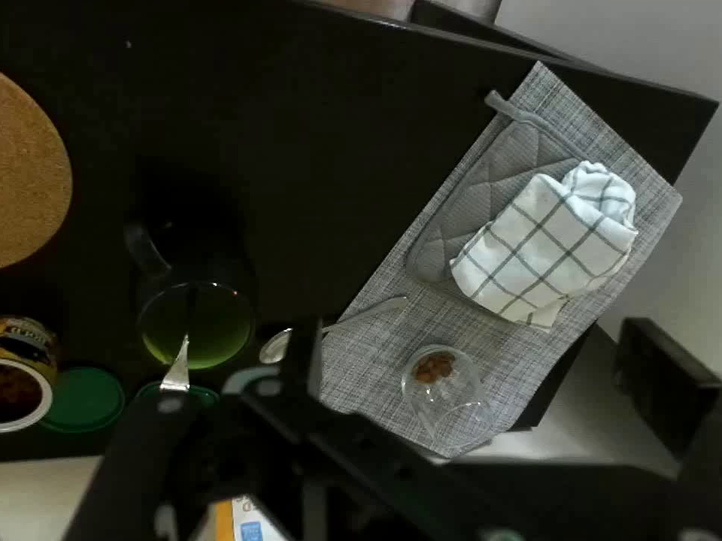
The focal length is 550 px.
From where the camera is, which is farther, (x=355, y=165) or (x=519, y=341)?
(x=519, y=341)

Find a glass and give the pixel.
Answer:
[453,406]

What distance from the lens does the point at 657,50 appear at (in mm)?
704

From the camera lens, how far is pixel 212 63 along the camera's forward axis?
0.423 metres

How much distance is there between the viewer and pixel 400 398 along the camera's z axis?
70.7 cm

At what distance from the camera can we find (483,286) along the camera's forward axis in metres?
0.583

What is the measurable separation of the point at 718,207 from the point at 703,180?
3.8 centimetres

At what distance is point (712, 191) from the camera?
657mm

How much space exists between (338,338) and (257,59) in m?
0.313

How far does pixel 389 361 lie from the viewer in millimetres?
664

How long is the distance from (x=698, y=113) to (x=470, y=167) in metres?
0.259

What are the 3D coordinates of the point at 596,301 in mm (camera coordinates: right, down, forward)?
(297, 40, 697)

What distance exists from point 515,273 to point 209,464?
0.503 m

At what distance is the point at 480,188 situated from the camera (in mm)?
553

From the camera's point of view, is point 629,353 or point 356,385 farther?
point 356,385

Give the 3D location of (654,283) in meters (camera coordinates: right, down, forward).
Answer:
(0.391, 0.018, 0.736)

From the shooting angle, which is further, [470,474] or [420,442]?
[420,442]

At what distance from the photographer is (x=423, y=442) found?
764 mm
